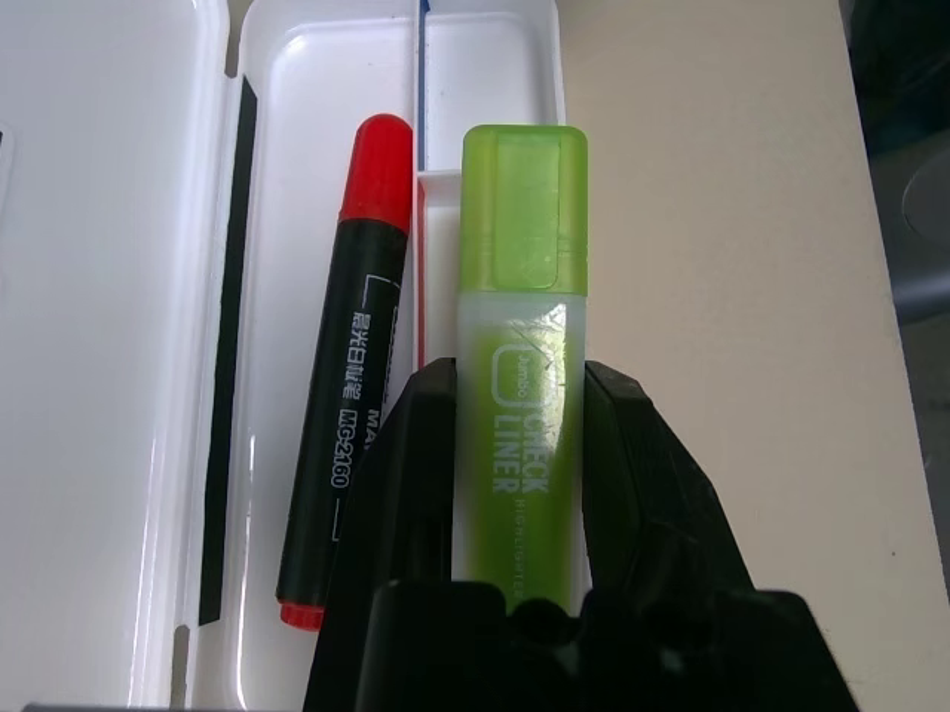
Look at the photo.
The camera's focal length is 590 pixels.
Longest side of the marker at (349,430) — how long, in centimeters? 12.6 centimeters
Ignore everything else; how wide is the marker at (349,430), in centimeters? 1.8 centimeters
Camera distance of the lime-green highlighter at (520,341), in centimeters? 10.8 centimeters
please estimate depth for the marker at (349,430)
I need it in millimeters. 132 millimeters
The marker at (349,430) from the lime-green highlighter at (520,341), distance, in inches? 1.9 inches
